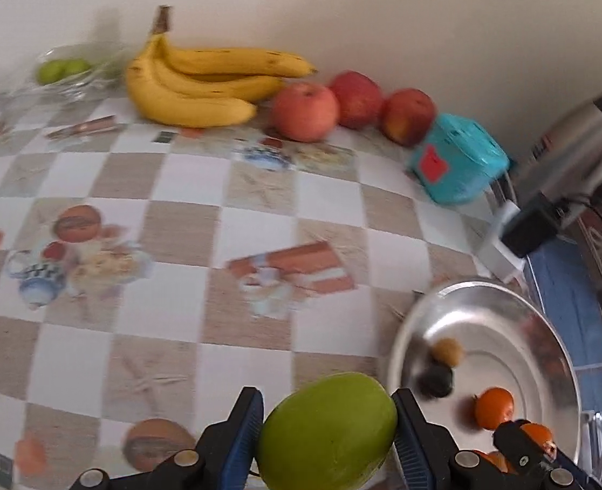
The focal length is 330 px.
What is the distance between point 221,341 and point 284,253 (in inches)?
3.55

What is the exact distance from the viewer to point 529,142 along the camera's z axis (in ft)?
1.607

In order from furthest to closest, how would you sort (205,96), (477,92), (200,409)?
(477,92), (205,96), (200,409)

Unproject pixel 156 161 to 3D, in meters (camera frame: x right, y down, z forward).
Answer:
(-0.143, -0.087, 0.302)

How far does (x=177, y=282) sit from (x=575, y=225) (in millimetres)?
668

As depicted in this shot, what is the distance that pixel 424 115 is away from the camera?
1.249 ft

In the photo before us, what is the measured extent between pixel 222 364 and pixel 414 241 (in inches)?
8.45

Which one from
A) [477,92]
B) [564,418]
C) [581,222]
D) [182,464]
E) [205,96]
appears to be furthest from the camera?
[581,222]

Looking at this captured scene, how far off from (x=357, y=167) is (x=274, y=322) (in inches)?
8.17

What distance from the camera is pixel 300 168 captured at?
337mm

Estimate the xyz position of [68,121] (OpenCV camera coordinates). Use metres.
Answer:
(-0.291, -0.172, 0.324)

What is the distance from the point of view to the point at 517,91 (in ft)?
1.367

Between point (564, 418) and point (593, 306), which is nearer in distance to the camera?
point (564, 418)

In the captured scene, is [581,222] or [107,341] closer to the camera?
[107,341]

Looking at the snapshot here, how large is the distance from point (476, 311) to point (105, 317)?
31.8cm

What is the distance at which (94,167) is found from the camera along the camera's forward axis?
28.5 centimetres

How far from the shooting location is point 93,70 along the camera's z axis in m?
0.306

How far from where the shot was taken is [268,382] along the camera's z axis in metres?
0.212

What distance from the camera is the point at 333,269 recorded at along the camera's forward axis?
0.276 meters

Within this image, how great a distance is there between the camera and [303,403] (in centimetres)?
8.6

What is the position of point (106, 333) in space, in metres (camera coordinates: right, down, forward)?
(-0.142, 0.057, 0.205)

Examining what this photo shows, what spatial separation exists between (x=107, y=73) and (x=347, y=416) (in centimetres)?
44.8

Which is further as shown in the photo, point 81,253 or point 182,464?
point 81,253
